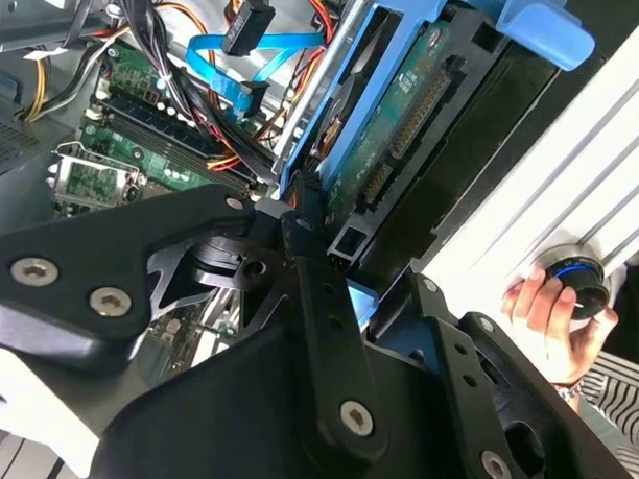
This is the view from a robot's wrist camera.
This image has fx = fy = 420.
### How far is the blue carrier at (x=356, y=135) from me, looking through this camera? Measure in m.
0.134m

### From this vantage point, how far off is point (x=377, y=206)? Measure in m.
0.119m

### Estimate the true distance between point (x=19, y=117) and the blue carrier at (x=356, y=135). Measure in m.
0.341m

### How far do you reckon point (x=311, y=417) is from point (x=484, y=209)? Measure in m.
0.390m

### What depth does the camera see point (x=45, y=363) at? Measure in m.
0.061m

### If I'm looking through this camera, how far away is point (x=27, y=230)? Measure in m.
0.070m

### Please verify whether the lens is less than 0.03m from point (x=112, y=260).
Nope

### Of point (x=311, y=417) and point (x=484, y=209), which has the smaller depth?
Point (x=311, y=417)

